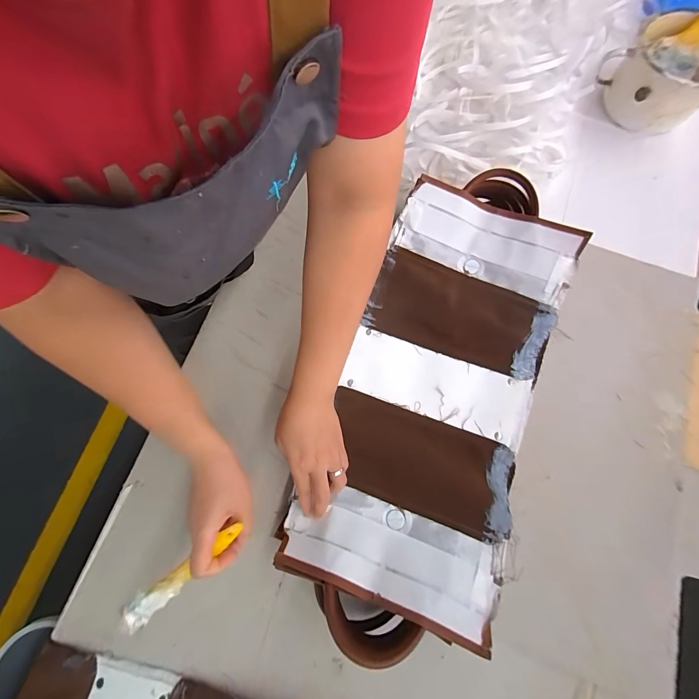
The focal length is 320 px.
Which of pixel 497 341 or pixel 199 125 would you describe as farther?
pixel 497 341

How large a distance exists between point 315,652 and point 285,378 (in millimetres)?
322

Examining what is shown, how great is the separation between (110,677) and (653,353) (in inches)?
30.87

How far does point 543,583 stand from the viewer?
0.389 m

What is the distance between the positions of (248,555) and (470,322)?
405 millimetres

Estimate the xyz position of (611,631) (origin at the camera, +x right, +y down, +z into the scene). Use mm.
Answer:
(298, 321, 364)

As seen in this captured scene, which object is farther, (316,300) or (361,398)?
(361,398)

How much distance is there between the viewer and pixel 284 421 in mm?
341

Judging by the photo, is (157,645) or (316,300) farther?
(157,645)

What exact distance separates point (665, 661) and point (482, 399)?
0.335 meters

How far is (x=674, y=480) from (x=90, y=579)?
72.4 cm

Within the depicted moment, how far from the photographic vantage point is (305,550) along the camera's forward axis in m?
0.348

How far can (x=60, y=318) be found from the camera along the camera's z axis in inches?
9.93

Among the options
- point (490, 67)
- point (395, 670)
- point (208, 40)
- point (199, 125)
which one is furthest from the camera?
point (490, 67)

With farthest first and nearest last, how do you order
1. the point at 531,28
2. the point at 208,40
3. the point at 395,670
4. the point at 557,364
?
the point at 531,28 > the point at 557,364 > the point at 395,670 > the point at 208,40

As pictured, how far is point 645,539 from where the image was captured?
1.253ft

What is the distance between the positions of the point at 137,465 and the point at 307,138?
1.409ft

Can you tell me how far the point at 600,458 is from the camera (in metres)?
0.403

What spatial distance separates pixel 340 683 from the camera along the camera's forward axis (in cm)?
35.9

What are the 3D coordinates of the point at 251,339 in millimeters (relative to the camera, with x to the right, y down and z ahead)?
(-140, -14, 459)

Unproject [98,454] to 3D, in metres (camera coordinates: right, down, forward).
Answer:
(-0.931, 0.388, 1.186)

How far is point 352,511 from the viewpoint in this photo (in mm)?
370

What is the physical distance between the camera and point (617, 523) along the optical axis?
39.4cm
